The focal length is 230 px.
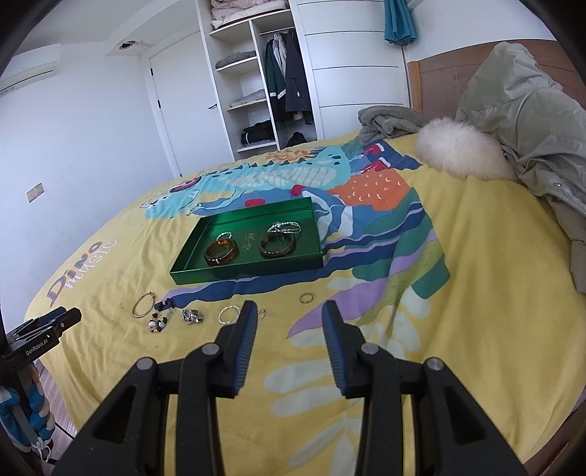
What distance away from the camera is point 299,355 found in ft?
0.845

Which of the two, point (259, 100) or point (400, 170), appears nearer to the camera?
point (400, 170)

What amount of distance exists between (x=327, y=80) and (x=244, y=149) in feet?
2.932

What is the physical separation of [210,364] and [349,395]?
0.051 m

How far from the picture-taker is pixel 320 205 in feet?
1.767

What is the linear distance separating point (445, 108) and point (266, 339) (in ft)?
3.900

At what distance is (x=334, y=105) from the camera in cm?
136.6

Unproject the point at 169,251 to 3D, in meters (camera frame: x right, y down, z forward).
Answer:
(-0.318, 0.012, 0.534)

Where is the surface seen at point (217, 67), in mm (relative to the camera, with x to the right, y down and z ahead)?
(-585, -1435, 1309)

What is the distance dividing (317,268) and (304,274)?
2.5 cm

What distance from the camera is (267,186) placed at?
0.728 metres

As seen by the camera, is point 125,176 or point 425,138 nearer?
point 425,138

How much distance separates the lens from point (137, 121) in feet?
5.894

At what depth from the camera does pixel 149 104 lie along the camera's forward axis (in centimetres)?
192.0

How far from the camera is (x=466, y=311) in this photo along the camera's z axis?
0.556 feet

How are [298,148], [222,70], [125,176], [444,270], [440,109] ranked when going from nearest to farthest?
[444,270] → [440,109] → [298,148] → [222,70] → [125,176]

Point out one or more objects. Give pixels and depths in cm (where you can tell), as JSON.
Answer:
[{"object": "green tray", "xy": [242, 273], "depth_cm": 39.9}, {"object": "grey-green jacket", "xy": [531, 121]}]

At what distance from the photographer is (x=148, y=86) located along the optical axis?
1.783 m
